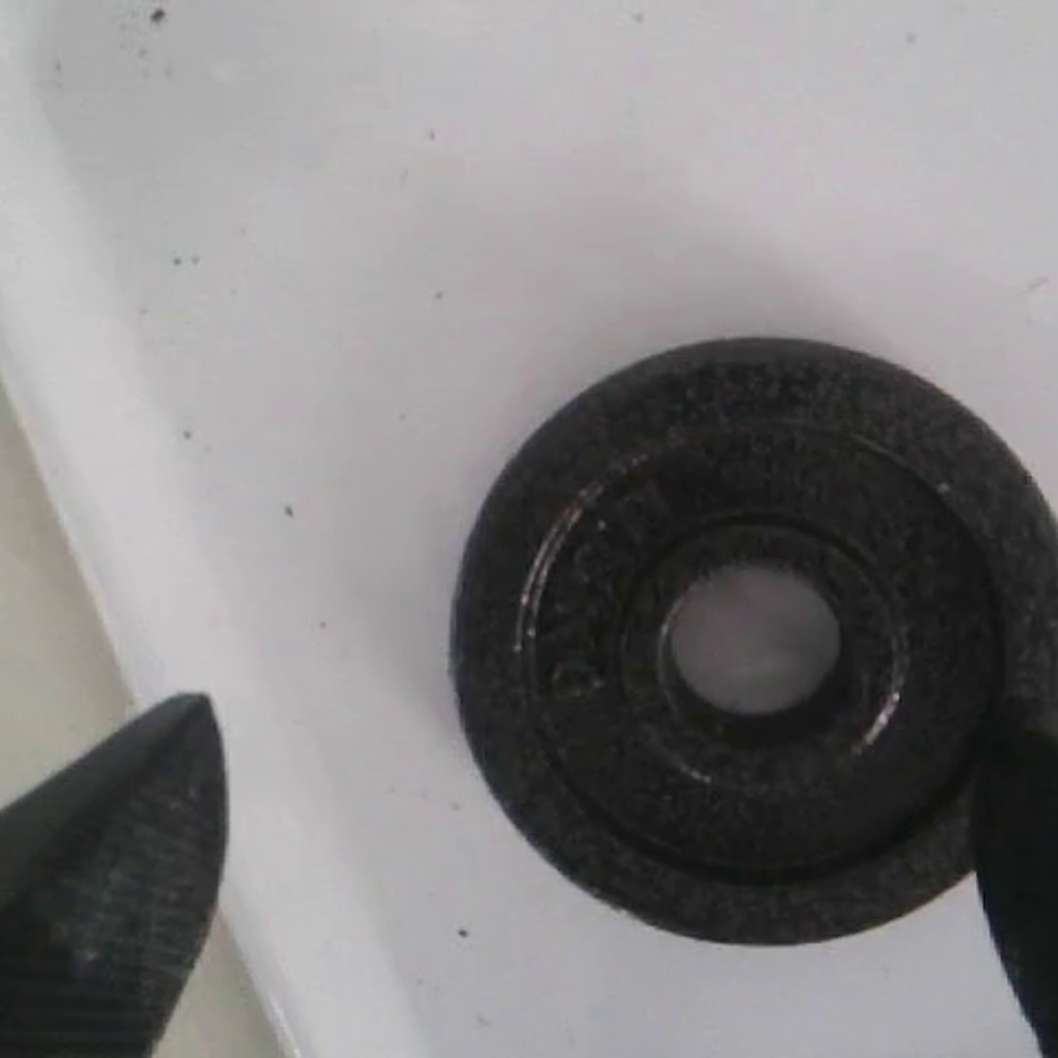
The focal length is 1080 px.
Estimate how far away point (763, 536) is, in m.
0.155
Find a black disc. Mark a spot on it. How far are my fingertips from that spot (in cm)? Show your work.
Where the fingertips would meet: at (610, 772), depth ≈ 12.0 cm
Black disc: at (807, 821), depth ≈ 16.1 cm
Forward = object depth - fingertip depth = 16.1 - 12.0 = 4.1 cm
Right of the fingertips ≈ 2.9 cm
Down from the fingertips ≈ 1.8 cm
Total distance = √(forward² + right² + down²) = √(4.1² + 2.9² + 1.8²) = 5.3 cm
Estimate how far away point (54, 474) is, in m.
0.180
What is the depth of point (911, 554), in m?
0.155
